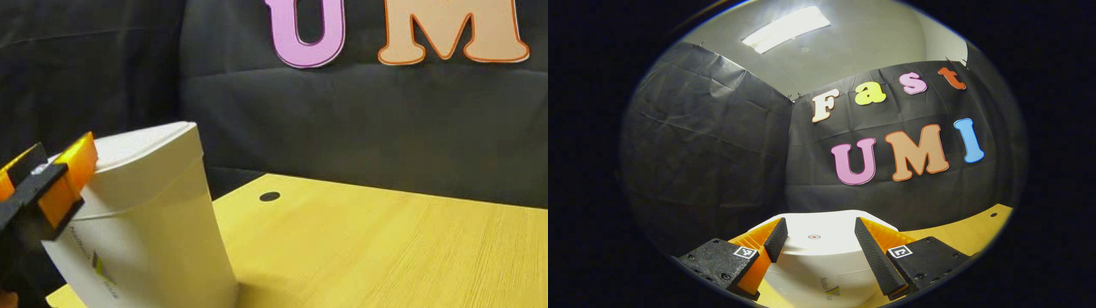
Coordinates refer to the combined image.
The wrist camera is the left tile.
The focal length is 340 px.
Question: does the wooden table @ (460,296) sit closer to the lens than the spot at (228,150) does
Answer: yep

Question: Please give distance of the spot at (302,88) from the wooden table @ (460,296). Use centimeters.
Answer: 71.6 centimeters

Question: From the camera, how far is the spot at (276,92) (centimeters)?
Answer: 98.0 centimeters

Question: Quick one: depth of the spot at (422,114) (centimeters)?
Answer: 70.7 centimeters

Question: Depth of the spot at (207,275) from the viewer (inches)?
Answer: 15.1 inches

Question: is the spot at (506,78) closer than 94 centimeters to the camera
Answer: yep

